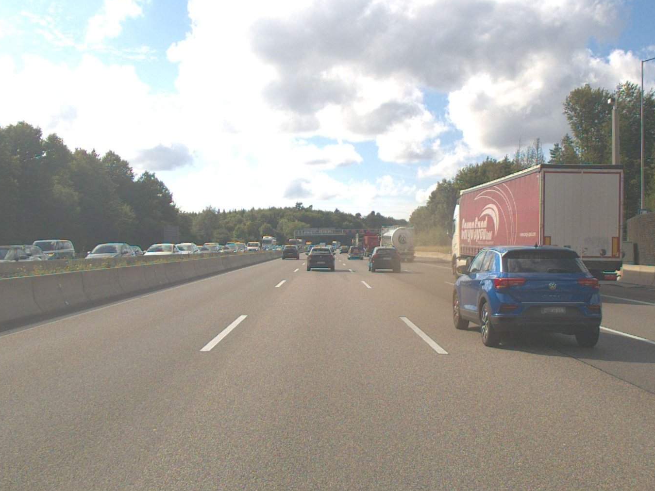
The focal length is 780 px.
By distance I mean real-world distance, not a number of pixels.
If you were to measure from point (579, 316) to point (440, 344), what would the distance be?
254 cm

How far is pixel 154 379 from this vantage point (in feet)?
29.1

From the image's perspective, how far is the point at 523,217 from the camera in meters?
26.0

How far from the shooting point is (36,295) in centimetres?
1689

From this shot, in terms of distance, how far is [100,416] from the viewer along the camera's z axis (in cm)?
710

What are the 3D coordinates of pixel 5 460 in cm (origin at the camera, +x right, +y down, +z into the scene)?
(-229, 145, 561)

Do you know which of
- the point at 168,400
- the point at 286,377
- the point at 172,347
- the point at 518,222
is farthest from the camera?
the point at 518,222

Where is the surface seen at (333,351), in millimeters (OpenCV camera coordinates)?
(93, 1483, 11561)

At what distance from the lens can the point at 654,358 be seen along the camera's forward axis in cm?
1094

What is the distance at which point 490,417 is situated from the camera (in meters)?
7.11

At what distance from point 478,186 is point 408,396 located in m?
26.1

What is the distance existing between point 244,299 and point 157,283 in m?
6.90

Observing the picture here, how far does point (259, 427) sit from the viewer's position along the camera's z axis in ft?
21.9

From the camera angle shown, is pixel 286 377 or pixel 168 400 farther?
pixel 286 377

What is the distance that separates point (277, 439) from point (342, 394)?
6.51 ft

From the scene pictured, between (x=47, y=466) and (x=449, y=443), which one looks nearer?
(x=47, y=466)

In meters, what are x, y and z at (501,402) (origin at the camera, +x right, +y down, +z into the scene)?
(1.75, 1.50, 7.82)

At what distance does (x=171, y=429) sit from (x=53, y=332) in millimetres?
8029

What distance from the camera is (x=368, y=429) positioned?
665 cm

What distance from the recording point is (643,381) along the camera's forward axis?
29.6ft

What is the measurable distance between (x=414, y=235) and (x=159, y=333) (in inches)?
2579

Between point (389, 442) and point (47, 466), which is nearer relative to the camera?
point (47, 466)

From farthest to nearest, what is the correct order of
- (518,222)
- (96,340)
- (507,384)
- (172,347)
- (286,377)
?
(518,222) > (96,340) > (172,347) > (286,377) > (507,384)
